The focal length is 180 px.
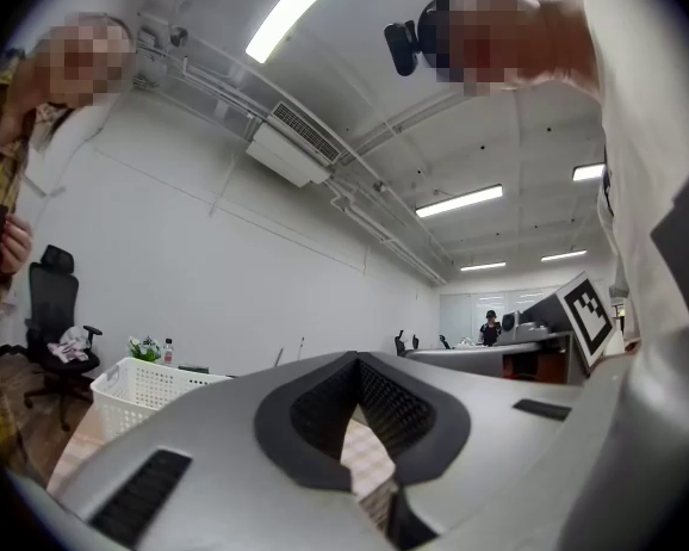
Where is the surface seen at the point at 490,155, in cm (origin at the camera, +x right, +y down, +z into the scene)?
(178.0, -144.3, 154.2)

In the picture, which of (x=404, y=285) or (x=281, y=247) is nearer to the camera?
(x=281, y=247)

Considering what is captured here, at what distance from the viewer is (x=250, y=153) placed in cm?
168.6

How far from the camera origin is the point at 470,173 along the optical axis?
1888 millimetres

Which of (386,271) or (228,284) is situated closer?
(228,284)

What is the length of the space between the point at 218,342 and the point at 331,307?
1.52 metres

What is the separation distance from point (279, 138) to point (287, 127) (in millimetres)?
162

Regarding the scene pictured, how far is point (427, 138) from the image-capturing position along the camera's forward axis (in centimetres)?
164.2

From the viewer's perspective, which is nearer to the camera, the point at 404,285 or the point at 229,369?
the point at 229,369

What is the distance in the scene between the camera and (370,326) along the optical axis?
3.14 meters

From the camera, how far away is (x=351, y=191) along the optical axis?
2.26m

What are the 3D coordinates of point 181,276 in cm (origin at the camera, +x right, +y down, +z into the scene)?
(-151.4, 2.3, 134.3)

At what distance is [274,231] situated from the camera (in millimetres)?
2025

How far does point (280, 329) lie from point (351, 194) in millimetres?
1933

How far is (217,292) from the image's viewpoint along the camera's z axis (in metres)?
1.59

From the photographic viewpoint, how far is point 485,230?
9.248 feet

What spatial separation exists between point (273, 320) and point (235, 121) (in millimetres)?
2385

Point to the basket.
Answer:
(150, 391)
